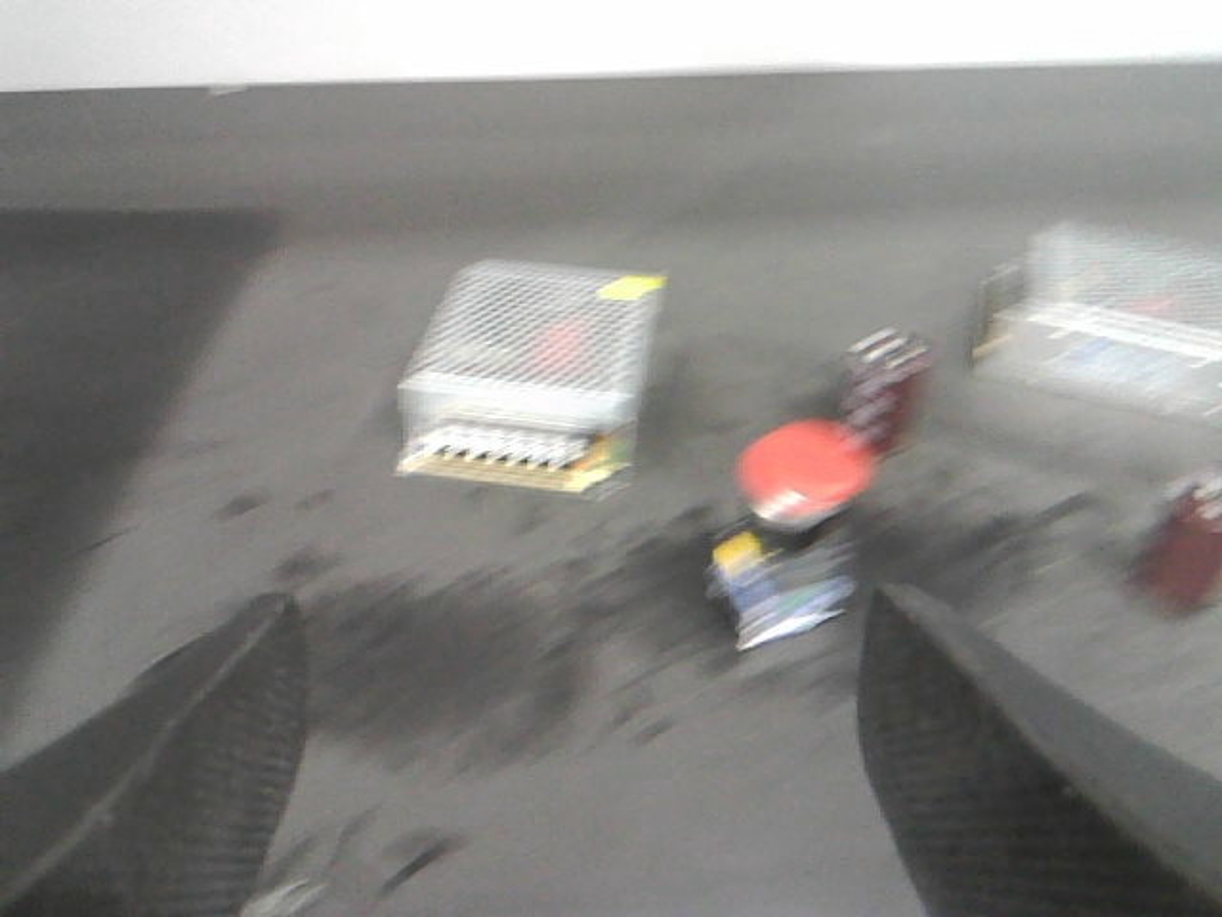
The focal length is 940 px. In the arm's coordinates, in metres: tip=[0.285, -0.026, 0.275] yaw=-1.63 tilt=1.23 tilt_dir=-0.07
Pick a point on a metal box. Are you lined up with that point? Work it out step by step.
Metal box: pixel (520, 390)
Going straight down, the gripper lands: below the image
Error right in the image ≈ -0.022 m
Error up in the image ≈ 0.249 m
Image right, in the arm's axes = (cos(yaw), sin(yaw)) = (cos(-1.63), sin(-1.63)) = (-0.059, -0.998)
Image up, in the arm's axes = (-sin(yaw), cos(yaw)) = (0.998, -0.059)
Move = error right * image right + error up * image up = -0.022 * (-0.059, -0.998) + 0.249 * (0.998, -0.059) = (0.250, 0.007) m
Target = tip + move = (0.285, -0.026) + (0.250, 0.007) = (0.535, -0.019) m
Length of the move = sqrt(0.250^2 + 0.007^2) = 0.250 m
Lined up (within 0.02 m)? 0.250 >= 0.02, so no
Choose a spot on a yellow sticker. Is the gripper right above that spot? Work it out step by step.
Yellow sticker: pixel (634, 285)
Going straight down, the gripper lands: below the image
Error right in the image ≈ 0.033 m
Error up in the image ≈ 0.342 m
Image right, in the arm's axes = (cos(yaw), sin(yaw)) = (cos(-1.63), sin(-1.63)) = (-0.059, -0.998)
Image up, in the arm's axes = (-sin(yaw), cos(yaw)) = (0.998, -0.059)
Move = error right * image right + error up * image up = 0.033 * (-0.059, -0.998) + 0.342 * (0.998, -0.059) = (0.339, -0.053) m
Target = tip + move = (0.285, -0.026) + (0.339, -0.053) = (0.624, -0.079) m
Length of the move = sqrt(0.339^2 + (-0.053)^2) = 0.343 m
Lined up (within 0.02 m)? 0.343 >= 0.02, so no
